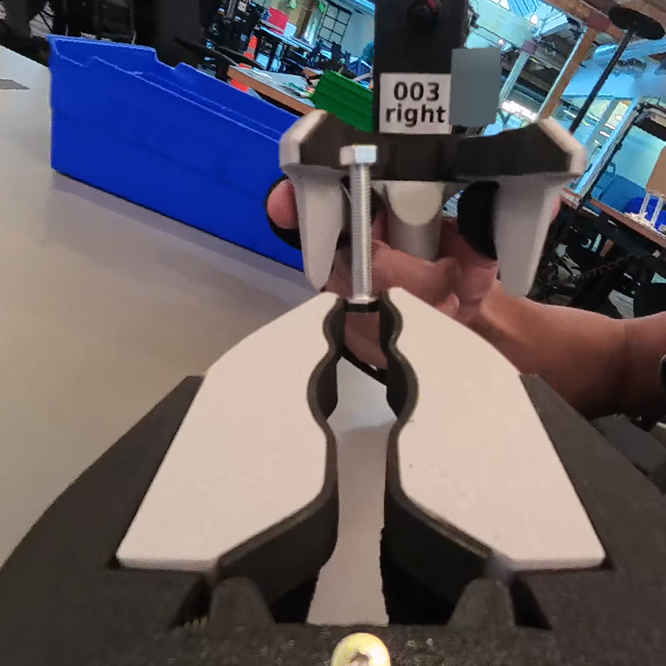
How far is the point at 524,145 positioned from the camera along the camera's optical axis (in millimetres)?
145

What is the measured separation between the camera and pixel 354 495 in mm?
250

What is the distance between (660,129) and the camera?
8.055 feet

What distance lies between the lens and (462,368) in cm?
9.5

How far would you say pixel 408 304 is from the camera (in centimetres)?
11.6

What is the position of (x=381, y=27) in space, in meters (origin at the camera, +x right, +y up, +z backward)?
(0.025, 0.148, -0.232)

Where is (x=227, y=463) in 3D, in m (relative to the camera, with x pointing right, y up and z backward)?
(-0.016, -0.021, -0.077)

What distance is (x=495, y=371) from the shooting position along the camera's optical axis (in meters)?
0.093

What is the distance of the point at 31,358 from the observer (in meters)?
0.247

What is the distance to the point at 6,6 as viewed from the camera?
3.169 meters

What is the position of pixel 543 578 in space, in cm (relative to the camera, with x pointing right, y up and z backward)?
(2.7, -3.1, -5.9)

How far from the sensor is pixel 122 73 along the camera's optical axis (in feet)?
1.250
